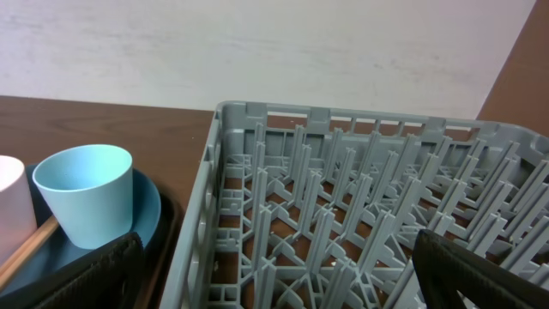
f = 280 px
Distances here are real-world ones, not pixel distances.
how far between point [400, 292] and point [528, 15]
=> Approximately 66.6 centimetres
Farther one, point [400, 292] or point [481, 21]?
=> Point [481, 21]
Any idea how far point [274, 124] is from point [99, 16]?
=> Approximately 38.2 centimetres
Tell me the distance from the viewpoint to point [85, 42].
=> Approximately 51.9 centimetres
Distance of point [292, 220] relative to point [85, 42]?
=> Approximately 51.0 centimetres
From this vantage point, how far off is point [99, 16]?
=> Approximately 50.0 centimetres
